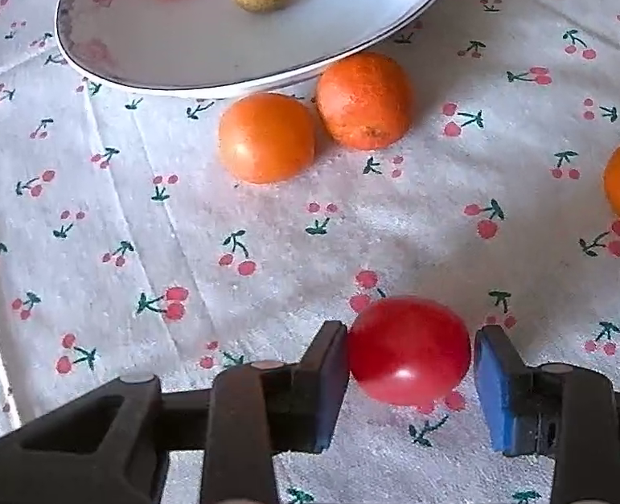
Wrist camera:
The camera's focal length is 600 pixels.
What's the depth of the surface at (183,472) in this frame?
Estimated at 0.164m.
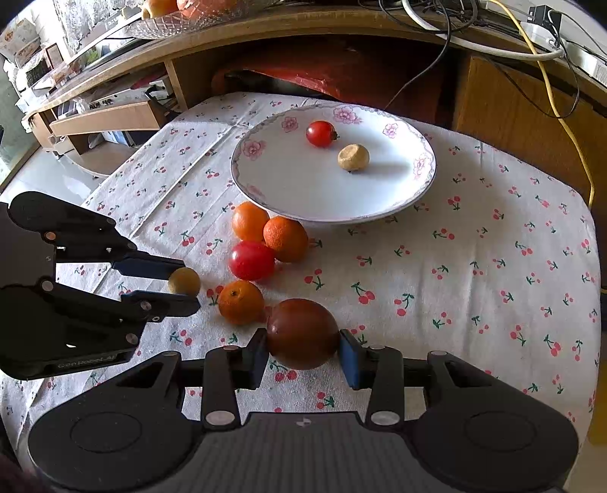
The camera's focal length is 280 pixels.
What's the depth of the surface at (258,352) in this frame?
Estimated at 0.111m.
